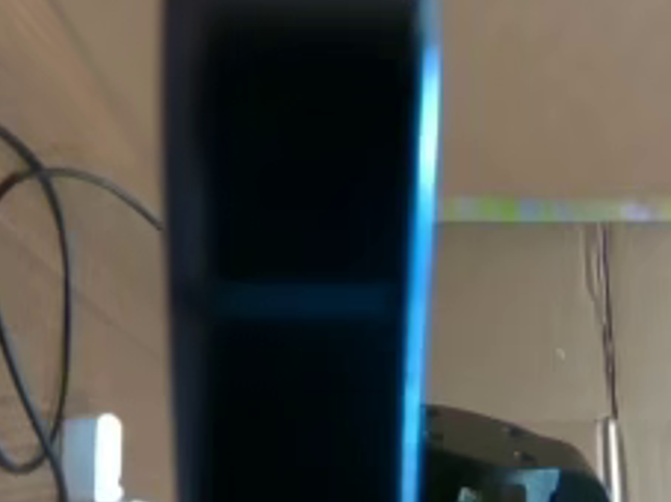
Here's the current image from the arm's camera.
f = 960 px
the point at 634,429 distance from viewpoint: 98.6 cm
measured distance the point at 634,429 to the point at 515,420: 11.9 cm
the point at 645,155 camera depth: 90.5 cm
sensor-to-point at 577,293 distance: 102.5 cm
